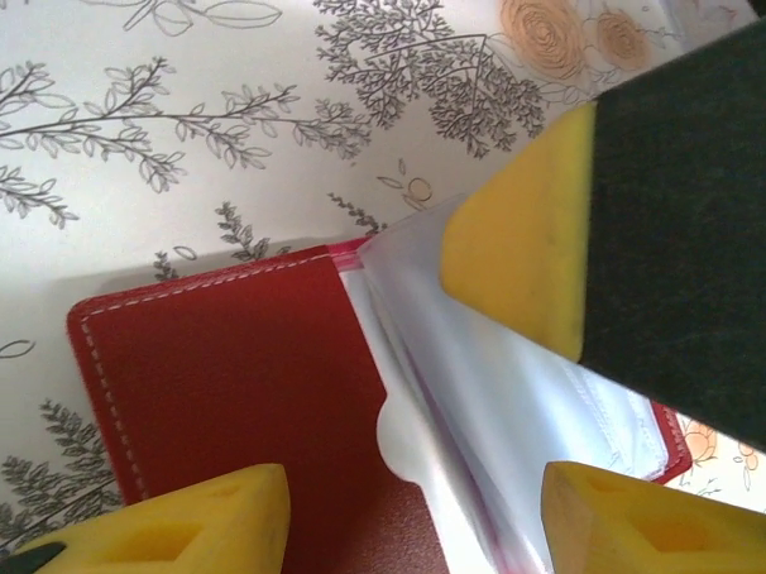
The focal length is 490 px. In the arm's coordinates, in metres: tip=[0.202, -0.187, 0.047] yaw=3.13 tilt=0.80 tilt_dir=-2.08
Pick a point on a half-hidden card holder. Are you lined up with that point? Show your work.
Half-hidden card holder: at (228, 379)
Where the gripper would land if lowered vertically: (366, 471)
Gap right in the image ≈ -0.033 m
Gap up in the image ≈ 0.022 m
Image right, in the arm's axes = (cos(yaw), sin(yaw)) = (cos(3.13), sin(3.13)) = (-1.000, 0.012)
Image up, in the arm's axes = (-sin(yaw), cos(yaw)) = (-0.012, -1.000)
Move = gap right × image right + gap up × image up = -0.033 × (-1.000, 0.012) + 0.022 × (-0.012, -1.000) = (0.033, -0.022) m
Goal = tip + move = (0.202, -0.187) + (0.033, -0.022) = (0.235, -0.209) m
Distance to move = √(0.033² + (-0.022)²) = 0.040 m
Lined up (within 0.02 m)? 0.040 ≥ 0.02, so no
